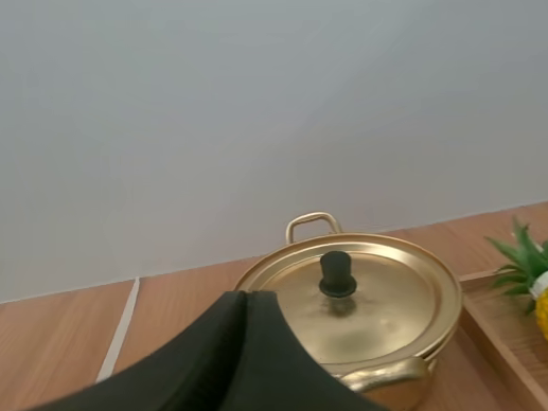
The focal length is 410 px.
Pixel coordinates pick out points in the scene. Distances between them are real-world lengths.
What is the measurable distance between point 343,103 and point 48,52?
0.999 feet

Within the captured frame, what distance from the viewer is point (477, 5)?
42.1cm

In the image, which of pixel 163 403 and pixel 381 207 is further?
pixel 381 207

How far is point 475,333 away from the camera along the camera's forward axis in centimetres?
32.0

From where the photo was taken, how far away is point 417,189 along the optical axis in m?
0.501

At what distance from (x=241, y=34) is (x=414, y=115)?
0.696 ft

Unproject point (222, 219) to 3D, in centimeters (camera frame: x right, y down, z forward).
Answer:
(-6.2, 1.7, 49.8)

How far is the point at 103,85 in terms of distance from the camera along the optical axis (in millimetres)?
428

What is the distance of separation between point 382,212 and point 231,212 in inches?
7.32

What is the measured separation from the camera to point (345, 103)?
452 millimetres

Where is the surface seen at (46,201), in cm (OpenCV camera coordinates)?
(-25.6, -0.4, 47.4)

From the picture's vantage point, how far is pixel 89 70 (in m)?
0.422

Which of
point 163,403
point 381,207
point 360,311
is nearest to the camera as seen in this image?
point 163,403

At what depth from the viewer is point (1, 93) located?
0.426m

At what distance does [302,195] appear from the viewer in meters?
0.493

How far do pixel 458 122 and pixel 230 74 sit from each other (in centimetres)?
26.7

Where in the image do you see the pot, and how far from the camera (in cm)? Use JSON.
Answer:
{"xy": [355, 318], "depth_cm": 27.1}

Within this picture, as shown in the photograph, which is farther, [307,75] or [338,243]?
[307,75]
